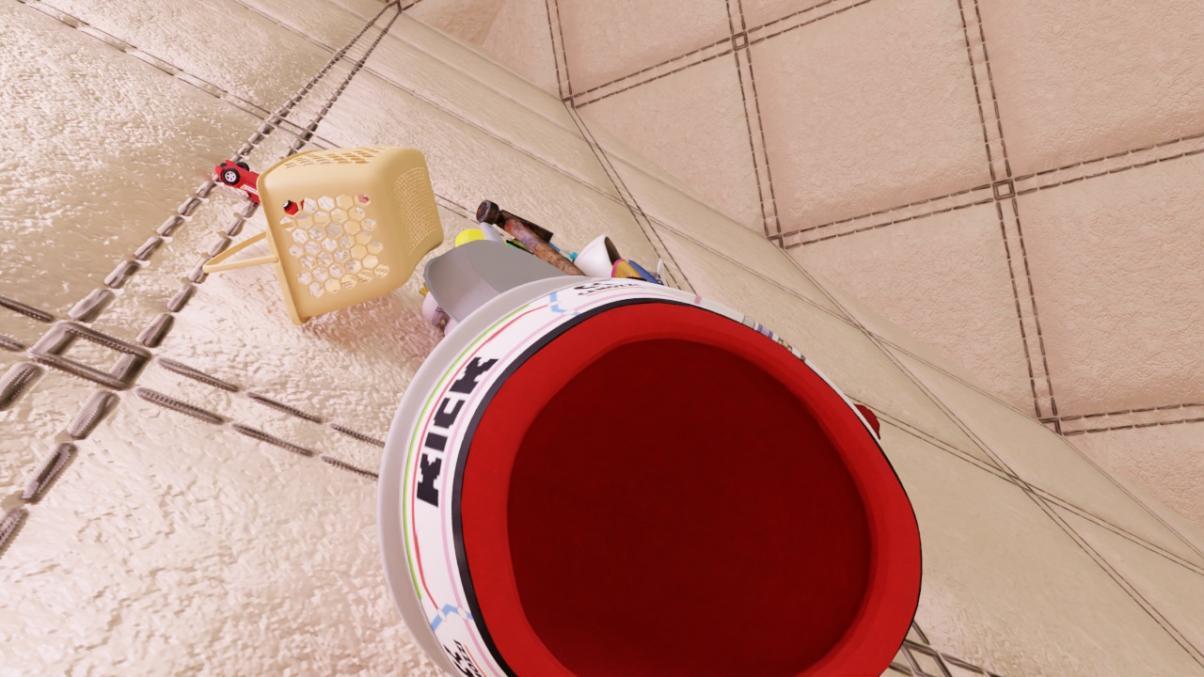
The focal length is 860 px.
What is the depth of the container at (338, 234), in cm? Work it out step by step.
Edges: (203, 269), (433, 191)
Actual size ≈ 21.4 cm
Apparent size = √((433 - 203)² + (269 - 191)²) = 243 px
Depth = focal length · actual size / apparent size = 860 · 21.4 / 243 = 75.7 cm
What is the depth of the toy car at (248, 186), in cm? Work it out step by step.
Edges: (217, 165), (298, 212)
Actual size ≈ 9.6 cm
Apparent size = √((298 - 217)² + (212 - 165)²) = 94 px
Depth = focal length · actual size / apparent size = 860 · 9.6 / 94 = 87.8 cm
